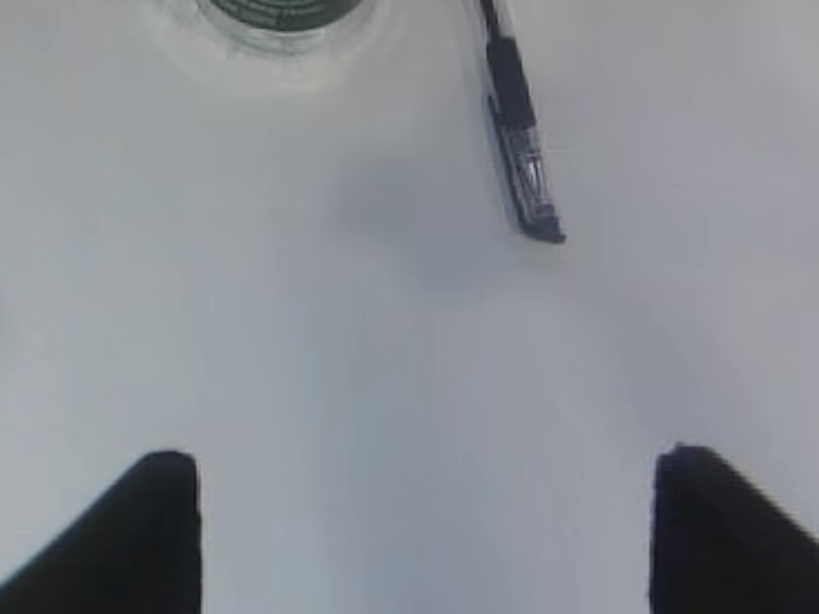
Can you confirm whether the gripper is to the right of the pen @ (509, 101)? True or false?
false
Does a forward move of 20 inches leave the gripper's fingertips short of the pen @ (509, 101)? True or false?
false
